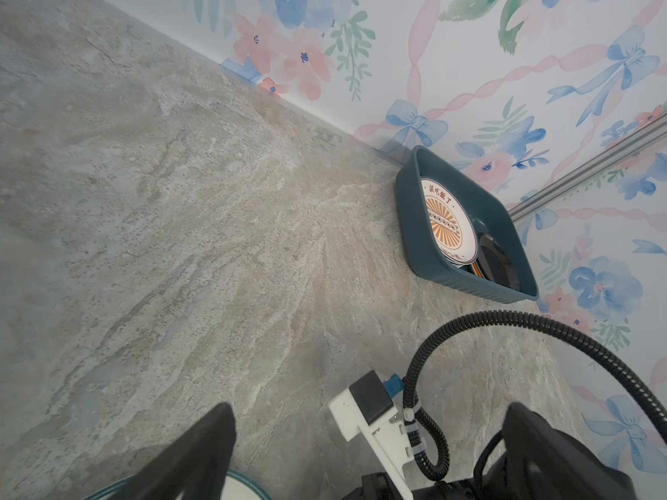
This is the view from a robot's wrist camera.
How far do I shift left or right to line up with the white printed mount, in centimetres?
0.5 centimetres to the left
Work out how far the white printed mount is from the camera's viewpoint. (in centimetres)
about 21.4 centimetres
